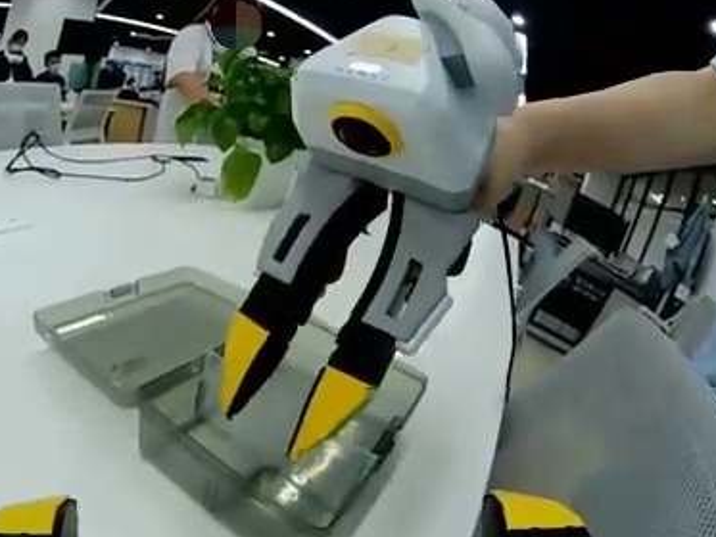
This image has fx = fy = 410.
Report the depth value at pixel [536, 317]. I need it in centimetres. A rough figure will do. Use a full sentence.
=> Relative to the camera, pixel [536, 317] sits at a depth of 293 centimetres.
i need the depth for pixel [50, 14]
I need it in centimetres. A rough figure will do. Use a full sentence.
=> Pixel [50, 14] sits 323 centimetres from the camera.
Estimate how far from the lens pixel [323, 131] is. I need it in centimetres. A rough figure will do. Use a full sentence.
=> The photo places pixel [323, 131] at a depth of 15 centimetres.
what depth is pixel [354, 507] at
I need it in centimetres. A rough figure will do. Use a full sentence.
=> From where the picture was taken, pixel [354, 507] is about 20 centimetres away.
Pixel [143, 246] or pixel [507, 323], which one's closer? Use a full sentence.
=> Measured from the camera, the closer of pixel [507, 323] and pixel [143, 246] is pixel [143, 246].
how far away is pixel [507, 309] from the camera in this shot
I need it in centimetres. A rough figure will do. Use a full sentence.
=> The camera depth at pixel [507, 309] is 68 centimetres.
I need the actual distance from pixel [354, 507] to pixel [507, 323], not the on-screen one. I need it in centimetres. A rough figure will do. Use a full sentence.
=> Going straight from pixel [354, 507] to pixel [507, 323] covers 48 centimetres.
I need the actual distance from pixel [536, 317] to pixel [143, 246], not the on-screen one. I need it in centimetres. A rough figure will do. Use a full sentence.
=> A string stretched from pixel [536, 317] to pixel [143, 246] would measure 302 centimetres.
